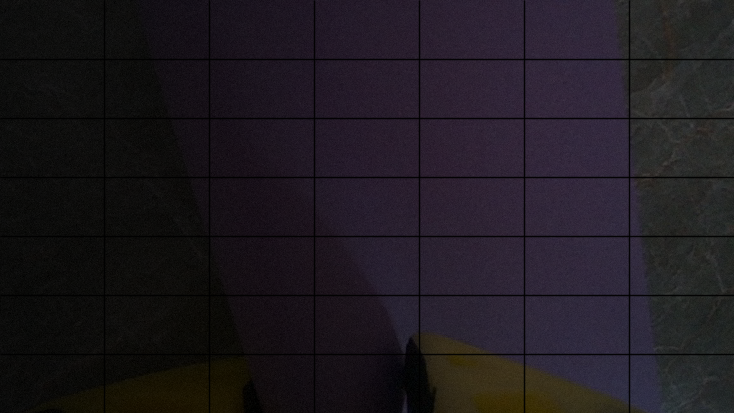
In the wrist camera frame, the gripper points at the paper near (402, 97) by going up.
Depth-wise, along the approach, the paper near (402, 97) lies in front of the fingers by 0.7in.
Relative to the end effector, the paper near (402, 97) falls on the right.
